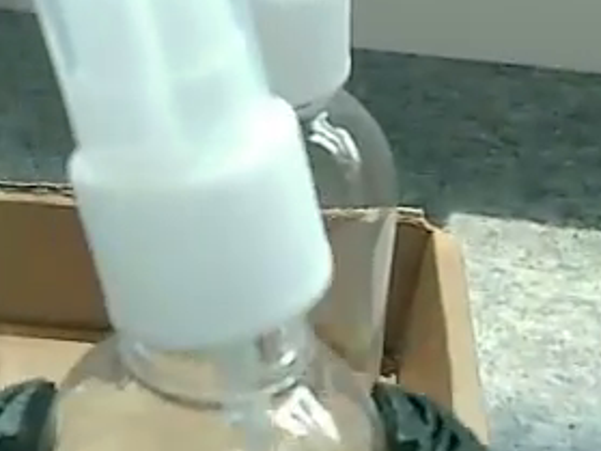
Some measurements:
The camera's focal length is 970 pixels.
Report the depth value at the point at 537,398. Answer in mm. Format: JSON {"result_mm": 238}
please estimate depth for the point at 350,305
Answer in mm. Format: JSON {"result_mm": 164}
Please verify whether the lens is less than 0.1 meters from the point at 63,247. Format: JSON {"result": false}
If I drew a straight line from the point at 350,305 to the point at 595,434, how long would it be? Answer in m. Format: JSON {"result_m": 0.096}
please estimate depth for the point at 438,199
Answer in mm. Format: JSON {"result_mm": 302}
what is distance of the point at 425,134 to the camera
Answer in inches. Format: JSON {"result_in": 13.1}
